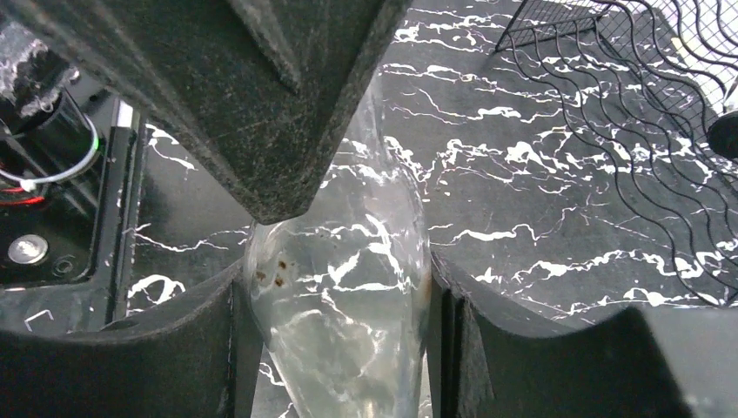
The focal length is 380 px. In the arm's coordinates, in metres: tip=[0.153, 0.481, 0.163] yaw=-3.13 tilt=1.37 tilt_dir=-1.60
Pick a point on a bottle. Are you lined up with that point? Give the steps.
Bottle: pixel (337, 276)
Spot straight below the gripper: (349, 257)
Error right in the picture ≈ -0.010 m
Error up in the picture ≈ -0.021 m
Picture right, in the arm's axes = (cos(yaw), sin(yaw)) = (cos(-3.13), sin(-3.13)) = (-1.000, -0.012)
Picture up, in the arm's axes = (-sin(yaw), cos(yaw)) = (0.012, -1.000)
Move = error right × picture right + error up × picture up = -0.010 × (-1.000, -0.012) + (-0.021) × (0.012, -1.000) = (0.010, 0.021) m
New position = tip + move = (0.153, 0.481) + (0.010, 0.021) = (0.163, 0.502) m
Length of the move = √(0.010² + 0.021²) = 0.023 m
Lined up (within 0.02 m)? 0.023 ≥ 0.02, so no
